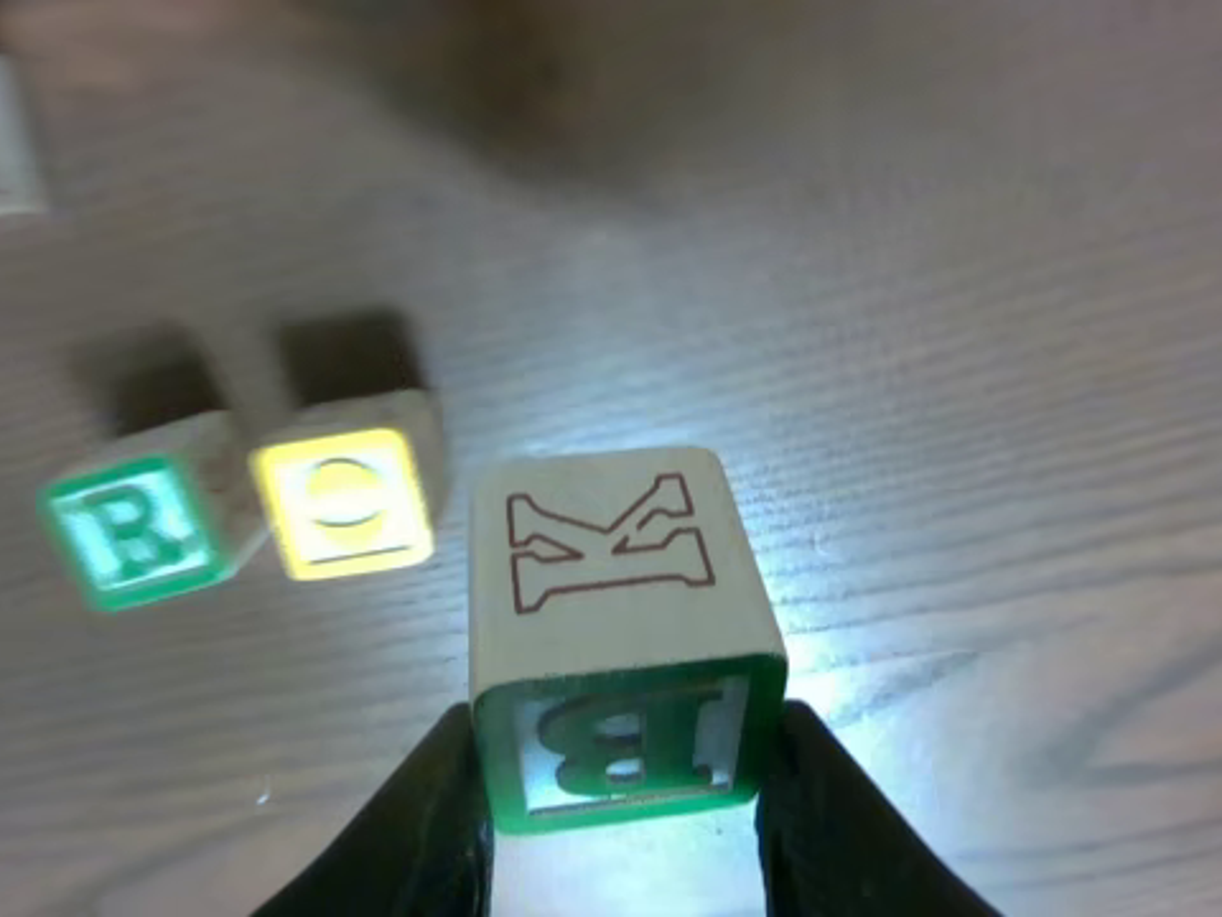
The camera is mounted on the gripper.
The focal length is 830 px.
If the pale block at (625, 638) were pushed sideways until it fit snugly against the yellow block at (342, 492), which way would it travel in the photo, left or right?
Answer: left
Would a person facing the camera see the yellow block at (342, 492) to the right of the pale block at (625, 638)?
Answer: yes
